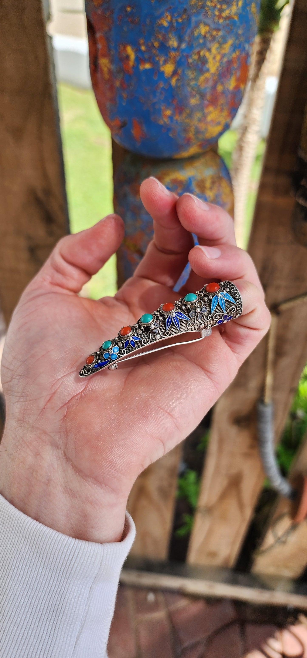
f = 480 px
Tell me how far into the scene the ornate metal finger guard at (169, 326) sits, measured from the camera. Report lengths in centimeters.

approx. 18.9 centimeters

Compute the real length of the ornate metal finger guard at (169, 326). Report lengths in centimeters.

approx. 7.0 centimeters

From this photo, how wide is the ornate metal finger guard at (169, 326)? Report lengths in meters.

approx. 0.017 meters

